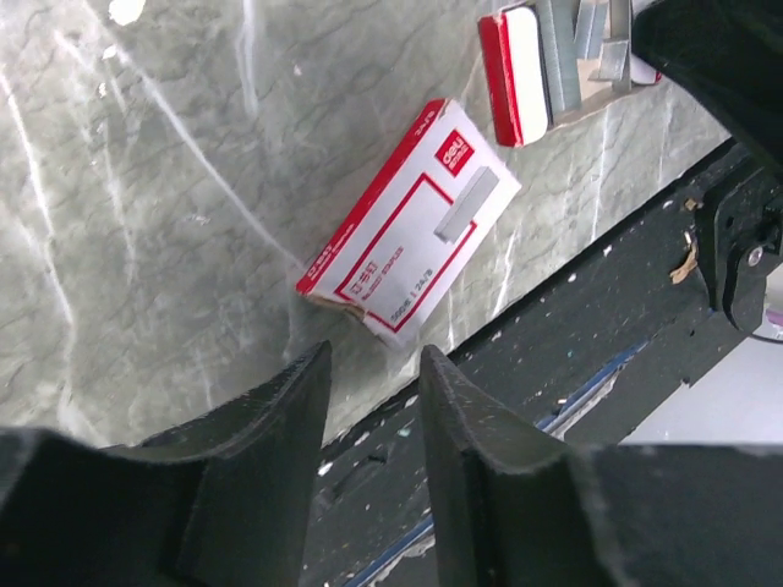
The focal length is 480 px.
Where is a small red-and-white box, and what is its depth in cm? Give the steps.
Position in the image: (509, 33)
Edges: (488, 80), (543, 71)
Apparent size = √((543 - 488)² + (80 - 71)²) = 56 px
Real size ≈ 1.7 cm
Distance from the camera = focal length · real size / apparent size = 480 · 1.7 / 56 = 14.6 cm
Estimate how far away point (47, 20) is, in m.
0.10
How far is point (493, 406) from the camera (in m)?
0.10
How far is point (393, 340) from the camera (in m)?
0.15
